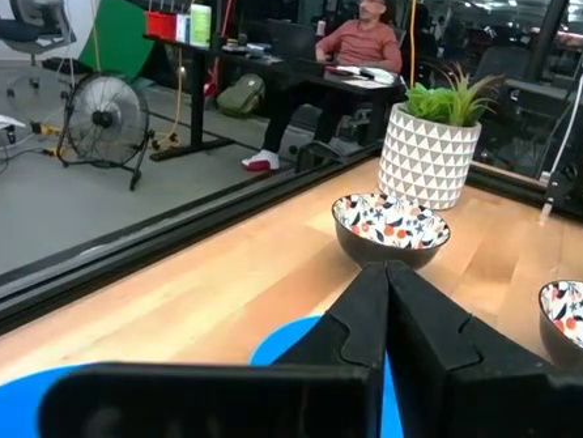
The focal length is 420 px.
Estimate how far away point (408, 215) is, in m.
0.483
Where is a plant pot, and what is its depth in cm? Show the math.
Position in the image: (428, 148)
Endpoints: (383, 147), (469, 170)
Size in the image = sqrt((469 - 383)^2 + (170 - 147)^2) = 89 px
Actual size: about 12.9 cm
Depth = focal length * actual size / size in the image = 420 * 12.9 / 89 = 60.9 cm
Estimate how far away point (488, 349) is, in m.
0.063
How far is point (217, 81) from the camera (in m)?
3.591
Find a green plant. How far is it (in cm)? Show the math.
Position in the image: (454, 106)
Endpoints: (413, 86), (488, 105)
Size in the image = sqrt((488 - 413)^2 + (105 - 86)^2) = 77 px
Actual size: about 10.9 cm
Depth = focal length * actual size / size in the image = 420 * 10.9 / 77 = 59.5 cm
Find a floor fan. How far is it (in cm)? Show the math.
Position in the image: (109, 132)
Endpoints: (95, 167), (122, 78)
Size in the image = sqrt((122 - 95)^2 + (167 - 78)^2) = 93 px
Actual size: about 51.5 cm
Depth = focal length * actual size / size in the image = 420 * 51.5 / 93 = 232.6 cm
